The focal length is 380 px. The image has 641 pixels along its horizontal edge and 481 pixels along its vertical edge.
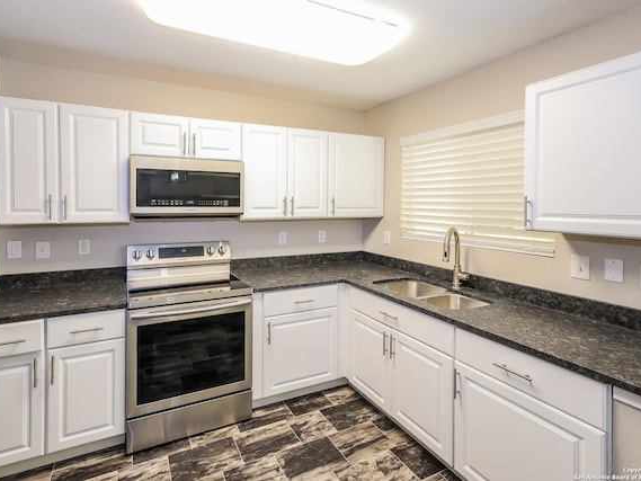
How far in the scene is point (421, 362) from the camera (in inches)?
83.3

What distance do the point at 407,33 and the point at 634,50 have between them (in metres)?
1.01

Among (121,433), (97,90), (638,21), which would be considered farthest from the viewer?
(97,90)

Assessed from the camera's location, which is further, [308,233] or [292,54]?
[308,233]

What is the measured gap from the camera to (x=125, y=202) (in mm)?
2340

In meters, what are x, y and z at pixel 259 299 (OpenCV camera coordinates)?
(-0.41, 0.39, 2.52)

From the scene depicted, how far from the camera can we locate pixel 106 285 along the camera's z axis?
2.47 m

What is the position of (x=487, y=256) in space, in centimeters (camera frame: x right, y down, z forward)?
(107, 10, 247)

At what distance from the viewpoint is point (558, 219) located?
1726mm

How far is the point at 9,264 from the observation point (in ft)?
7.64

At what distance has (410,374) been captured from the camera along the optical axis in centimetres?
221

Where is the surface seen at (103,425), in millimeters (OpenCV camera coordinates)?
(-1218, 1033, 2081)

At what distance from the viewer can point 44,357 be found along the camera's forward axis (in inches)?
75.7

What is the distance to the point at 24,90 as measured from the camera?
2.32 m

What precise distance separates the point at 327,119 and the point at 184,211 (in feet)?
5.39

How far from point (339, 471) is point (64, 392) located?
153 centimetres

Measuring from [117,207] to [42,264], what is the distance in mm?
668

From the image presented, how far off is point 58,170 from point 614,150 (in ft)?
9.08

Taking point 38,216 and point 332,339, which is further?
point 332,339

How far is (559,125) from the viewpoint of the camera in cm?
169

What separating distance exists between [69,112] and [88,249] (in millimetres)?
904

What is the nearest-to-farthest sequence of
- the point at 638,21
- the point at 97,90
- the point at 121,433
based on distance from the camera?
the point at 638,21 → the point at 121,433 → the point at 97,90

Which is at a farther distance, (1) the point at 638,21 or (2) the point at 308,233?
(2) the point at 308,233
